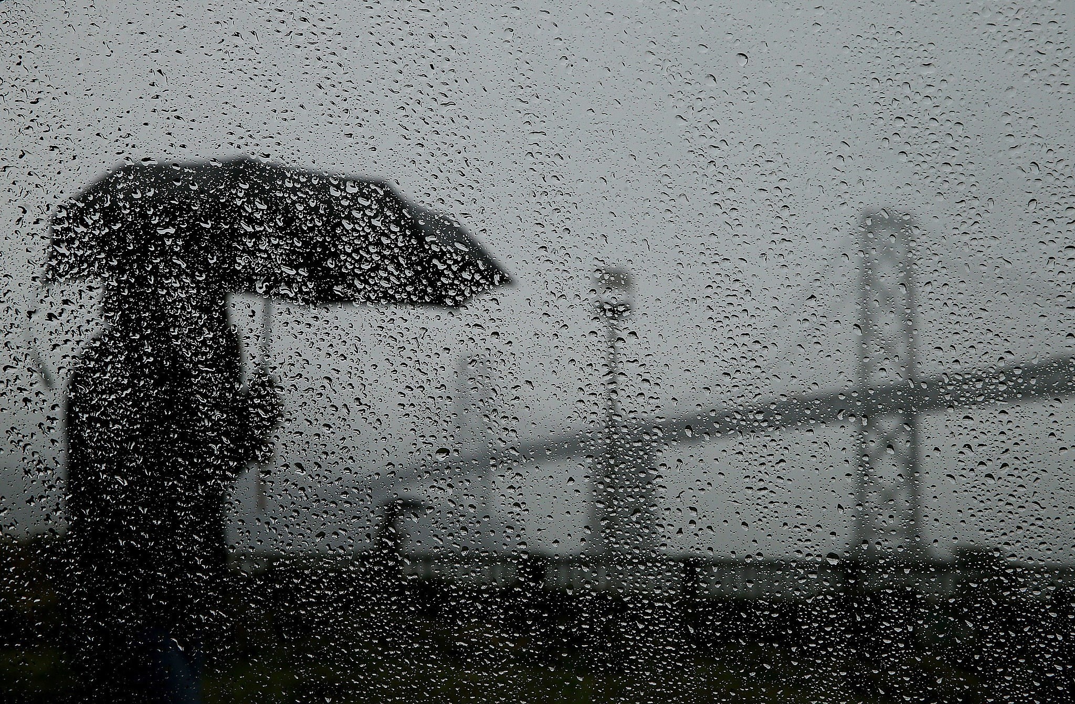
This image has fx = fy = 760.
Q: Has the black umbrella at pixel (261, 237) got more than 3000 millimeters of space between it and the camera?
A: no
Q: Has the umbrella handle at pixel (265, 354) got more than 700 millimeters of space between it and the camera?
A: yes
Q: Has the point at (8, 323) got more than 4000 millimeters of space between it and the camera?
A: no
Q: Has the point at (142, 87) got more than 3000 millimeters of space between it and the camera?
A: no
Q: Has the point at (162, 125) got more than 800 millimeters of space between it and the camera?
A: yes
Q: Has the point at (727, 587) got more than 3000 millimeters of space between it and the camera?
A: no
